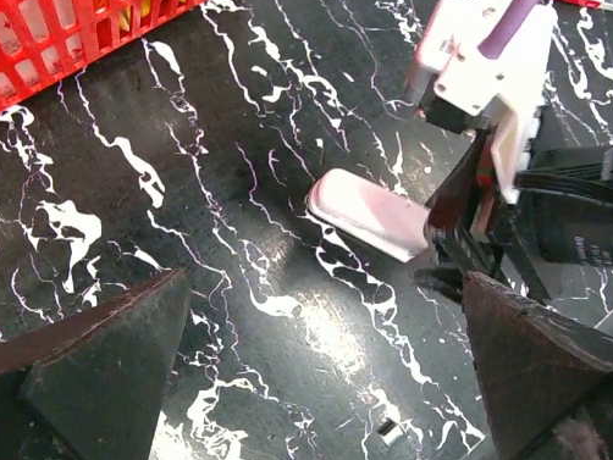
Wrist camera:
[INFO] depth to the spot at pixel (435, 325): 360 mm
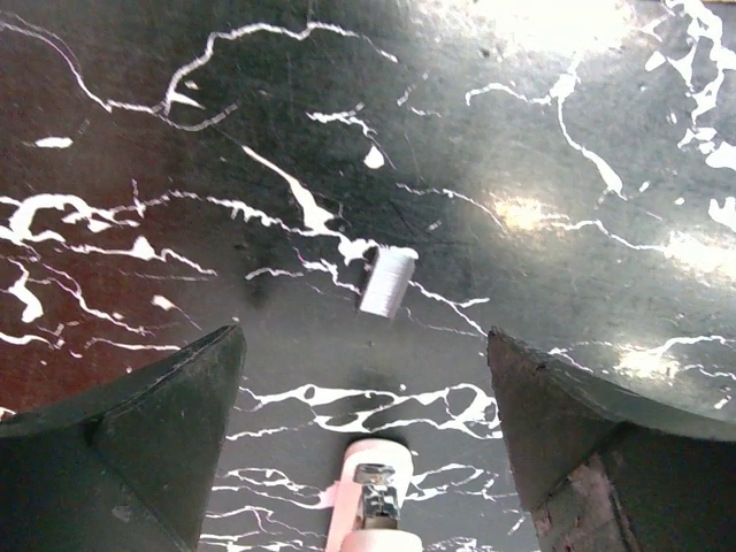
[INFO] depth to the spot at pixel (222, 366): 129 mm
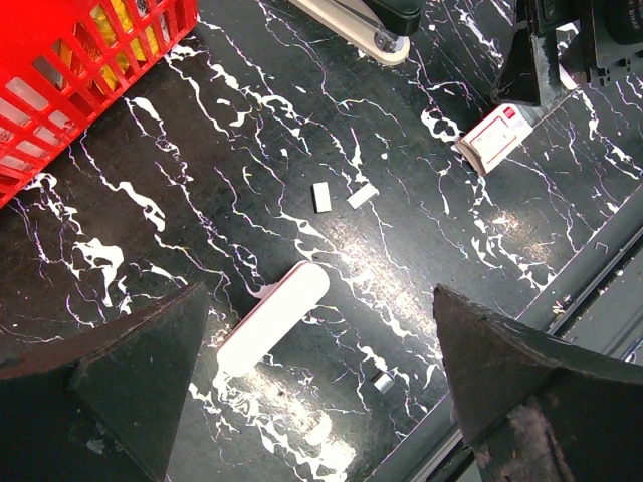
[INFO] depth to the spot at pixel (15, 272): 309 mm
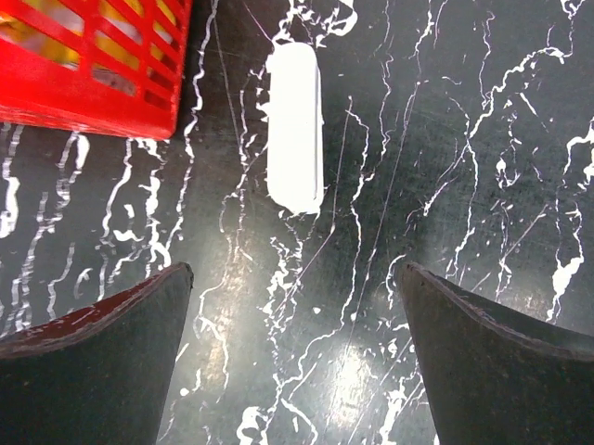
[INFO] depth to the spot at pixel (91, 398): 78 mm
